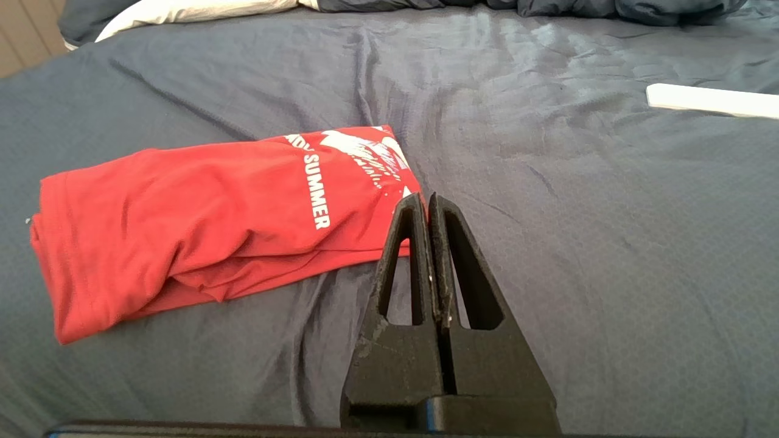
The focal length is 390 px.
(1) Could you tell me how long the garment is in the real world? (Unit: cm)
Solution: I make the garment about 29.4 cm.
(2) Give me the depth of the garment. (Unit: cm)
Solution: Somewhere near 28.8 cm.
